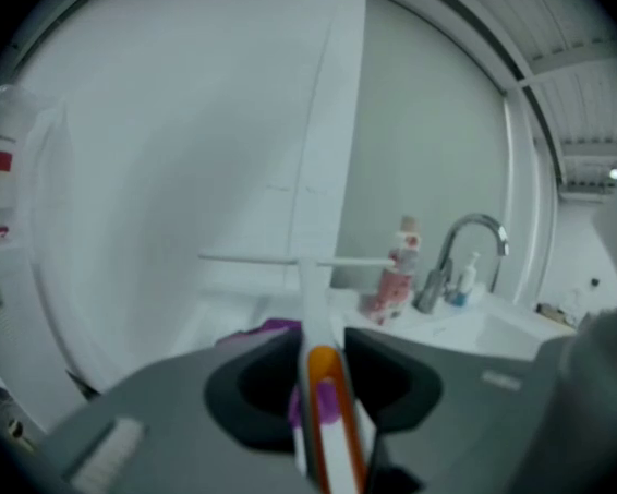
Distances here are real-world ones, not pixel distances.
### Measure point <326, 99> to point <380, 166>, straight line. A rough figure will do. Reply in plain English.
About 0.28 m apart.

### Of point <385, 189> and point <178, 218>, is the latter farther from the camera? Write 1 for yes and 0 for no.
0

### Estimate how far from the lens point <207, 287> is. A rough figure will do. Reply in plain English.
Looks like 0.29 m.

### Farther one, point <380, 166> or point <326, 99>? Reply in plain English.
Point <380, 166> is the more distant one.

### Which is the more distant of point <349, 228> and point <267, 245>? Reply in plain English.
The more distant is point <349, 228>.

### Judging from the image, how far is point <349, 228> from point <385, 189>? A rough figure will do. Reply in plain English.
Just about 0.18 m.

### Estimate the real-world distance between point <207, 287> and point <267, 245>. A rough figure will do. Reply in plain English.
Roughly 0.14 m.

